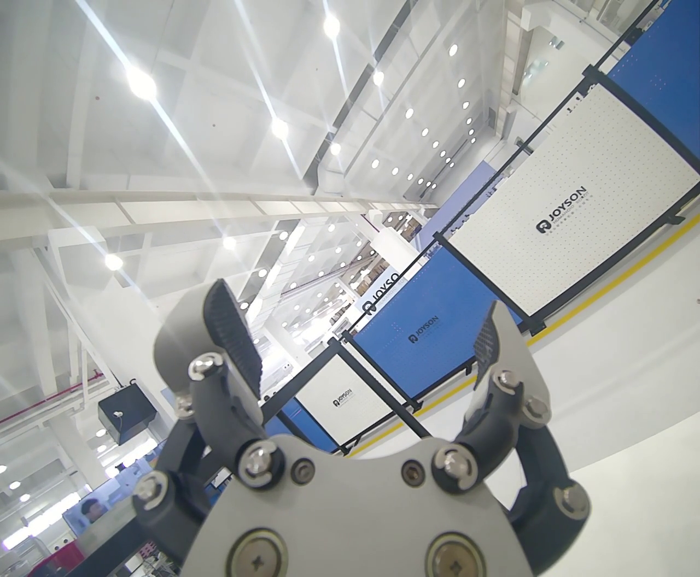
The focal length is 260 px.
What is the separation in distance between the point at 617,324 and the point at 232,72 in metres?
8.194

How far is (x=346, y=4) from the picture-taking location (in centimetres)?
619.6

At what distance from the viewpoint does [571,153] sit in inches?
69.18

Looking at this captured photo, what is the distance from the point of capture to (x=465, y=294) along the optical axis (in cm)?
236.2

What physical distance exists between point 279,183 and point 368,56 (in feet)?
15.885

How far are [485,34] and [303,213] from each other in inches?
391.03

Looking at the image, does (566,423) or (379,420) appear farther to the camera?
(379,420)

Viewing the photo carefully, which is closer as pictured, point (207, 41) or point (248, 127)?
point (207, 41)

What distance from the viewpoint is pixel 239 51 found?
5.601 metres

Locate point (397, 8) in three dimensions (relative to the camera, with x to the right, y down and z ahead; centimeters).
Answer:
(118.8, -825.2, 711.6)

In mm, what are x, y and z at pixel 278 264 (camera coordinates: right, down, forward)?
(-3231, -1030, 10858)

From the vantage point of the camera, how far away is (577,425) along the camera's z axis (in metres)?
1.141

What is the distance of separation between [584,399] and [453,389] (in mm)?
1348

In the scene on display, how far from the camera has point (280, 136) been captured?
7851mm

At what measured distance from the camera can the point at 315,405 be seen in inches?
133.63

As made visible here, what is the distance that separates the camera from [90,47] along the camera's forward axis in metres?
3.902

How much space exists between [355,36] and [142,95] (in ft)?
18.864

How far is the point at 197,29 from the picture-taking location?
4.806m

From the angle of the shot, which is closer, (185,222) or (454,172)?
(185,222)

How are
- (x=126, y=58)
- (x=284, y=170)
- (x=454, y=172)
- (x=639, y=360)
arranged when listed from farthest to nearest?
(x=454, y=172)
(x=284, y=170)
(x=126, y=58)
(x=639, y=360)

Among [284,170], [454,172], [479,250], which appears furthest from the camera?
[454,172]

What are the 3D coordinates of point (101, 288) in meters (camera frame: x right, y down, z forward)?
(-5.016, 0.000, 4.870)

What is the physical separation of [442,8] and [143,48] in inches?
344.94
